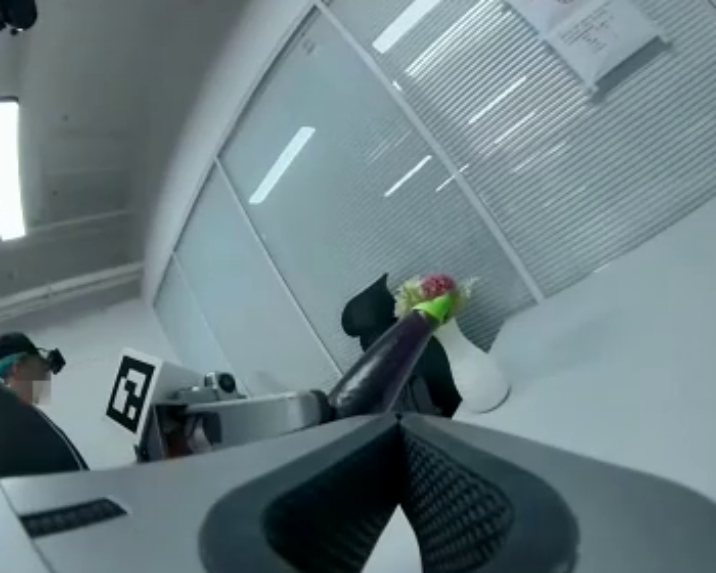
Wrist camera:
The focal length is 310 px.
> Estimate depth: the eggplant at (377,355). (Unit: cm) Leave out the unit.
21.6
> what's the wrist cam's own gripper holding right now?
Nothing
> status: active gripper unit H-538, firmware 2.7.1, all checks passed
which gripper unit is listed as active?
H-538
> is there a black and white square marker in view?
Yes, on the left
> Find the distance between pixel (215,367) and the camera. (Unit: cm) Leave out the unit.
264.5
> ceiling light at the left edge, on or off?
On
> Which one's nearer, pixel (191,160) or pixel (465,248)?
pixel (465,248)
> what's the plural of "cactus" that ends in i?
Cacti
